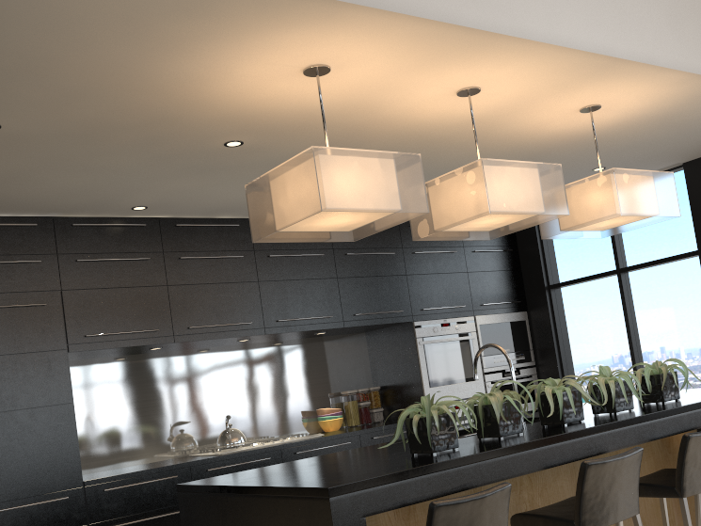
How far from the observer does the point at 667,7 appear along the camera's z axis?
4340 mm

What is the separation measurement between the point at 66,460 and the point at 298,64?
3.02 m

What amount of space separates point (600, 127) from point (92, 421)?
401 cm

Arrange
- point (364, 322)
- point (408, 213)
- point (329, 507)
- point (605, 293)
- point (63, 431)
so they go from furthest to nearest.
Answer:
point (605, 293) > point (364, 322) > point (63, 431) > point (408, 213) > point (329, 507)

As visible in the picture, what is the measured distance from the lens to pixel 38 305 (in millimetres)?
5222

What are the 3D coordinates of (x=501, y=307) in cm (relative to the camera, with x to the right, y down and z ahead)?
(139, 41, 761)

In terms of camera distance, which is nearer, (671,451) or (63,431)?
(671,451)

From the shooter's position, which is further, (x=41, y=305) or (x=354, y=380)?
(x=354, y=380)

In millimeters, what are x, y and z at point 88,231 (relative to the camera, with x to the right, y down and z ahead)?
(-1715, -206, 5534)

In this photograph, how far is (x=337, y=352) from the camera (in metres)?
7.30

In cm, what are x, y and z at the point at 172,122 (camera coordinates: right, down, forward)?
(-84, -66, 404)

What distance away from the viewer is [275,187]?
3.42 m

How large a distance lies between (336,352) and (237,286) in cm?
153

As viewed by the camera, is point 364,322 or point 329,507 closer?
point 329,507

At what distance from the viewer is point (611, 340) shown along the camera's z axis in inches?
283

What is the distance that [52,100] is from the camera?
357 centimetres

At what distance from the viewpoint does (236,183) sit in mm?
5284

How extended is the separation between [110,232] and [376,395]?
2.82 m

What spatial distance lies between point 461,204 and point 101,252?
2.76 meters

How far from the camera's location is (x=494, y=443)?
3246mm

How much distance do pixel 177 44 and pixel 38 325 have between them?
2.67 metres

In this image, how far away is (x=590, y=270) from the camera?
7355 millimetres

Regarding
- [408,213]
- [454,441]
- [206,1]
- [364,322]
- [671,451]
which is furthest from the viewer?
[364,322]
